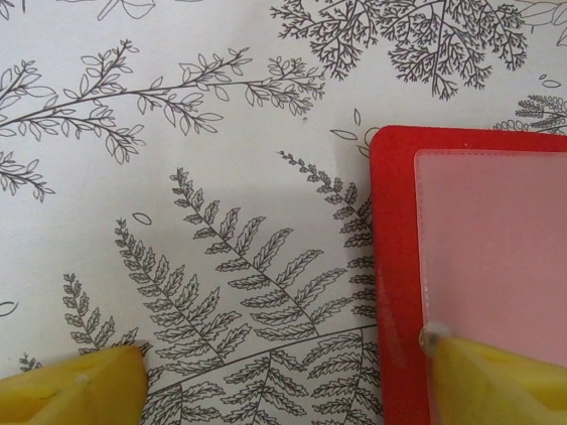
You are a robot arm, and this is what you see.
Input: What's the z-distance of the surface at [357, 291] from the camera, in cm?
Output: 10.4
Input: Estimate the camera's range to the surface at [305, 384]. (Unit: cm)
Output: 9.8
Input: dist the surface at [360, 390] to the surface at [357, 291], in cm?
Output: 2.5
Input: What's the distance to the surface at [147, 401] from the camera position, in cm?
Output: 9.3
